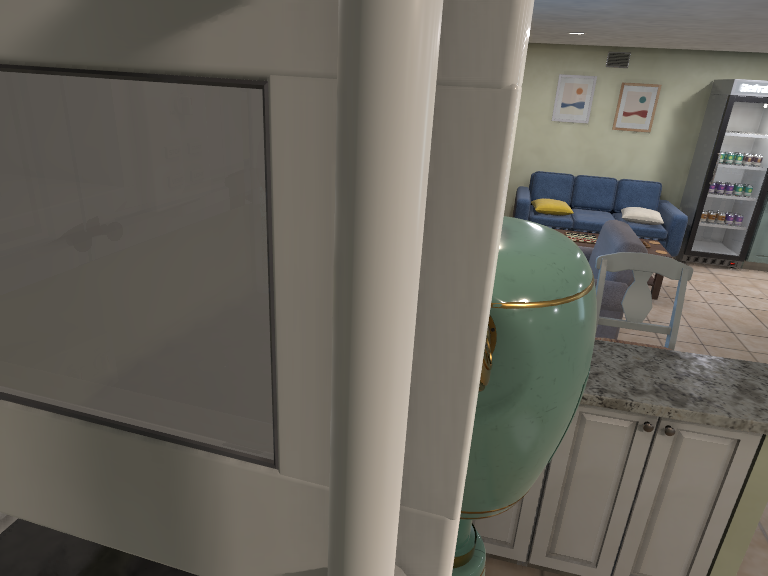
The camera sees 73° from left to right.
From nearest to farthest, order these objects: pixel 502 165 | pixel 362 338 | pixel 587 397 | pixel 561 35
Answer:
pixel 362 338
pixel 502 165
pixel 587 397
pixel 561 35

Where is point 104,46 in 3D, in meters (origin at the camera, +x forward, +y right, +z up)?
(0.172, -0.092, 0.080)

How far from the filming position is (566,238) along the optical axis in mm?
826

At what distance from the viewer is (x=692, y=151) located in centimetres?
603.0

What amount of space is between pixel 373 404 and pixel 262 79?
0.106 m

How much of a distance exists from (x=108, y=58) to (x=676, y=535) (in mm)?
2118

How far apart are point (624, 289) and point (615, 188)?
10.878ft

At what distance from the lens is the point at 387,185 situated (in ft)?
0.370

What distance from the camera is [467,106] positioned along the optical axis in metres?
0.148

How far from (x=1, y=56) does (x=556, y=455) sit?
184.3 centimetres

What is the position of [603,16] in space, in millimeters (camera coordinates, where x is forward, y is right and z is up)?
(3537, 1493, 1846)

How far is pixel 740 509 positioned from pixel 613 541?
0.413m

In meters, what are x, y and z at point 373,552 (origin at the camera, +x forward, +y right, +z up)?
(0.154, -0.003, -0.078)

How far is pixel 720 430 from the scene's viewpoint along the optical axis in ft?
5.204

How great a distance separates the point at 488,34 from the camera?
5.51 inches

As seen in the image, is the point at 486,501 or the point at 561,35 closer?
the point at 486,501

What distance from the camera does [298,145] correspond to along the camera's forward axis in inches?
6.54

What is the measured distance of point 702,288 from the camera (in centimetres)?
518.7

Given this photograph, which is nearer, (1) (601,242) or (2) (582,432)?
(2) (582,432)

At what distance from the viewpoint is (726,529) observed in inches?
67.31

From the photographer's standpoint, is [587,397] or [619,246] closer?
[587,397]

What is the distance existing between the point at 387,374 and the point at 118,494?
7.67 inches

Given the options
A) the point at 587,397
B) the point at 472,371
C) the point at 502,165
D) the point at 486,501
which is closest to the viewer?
the point at 502,165
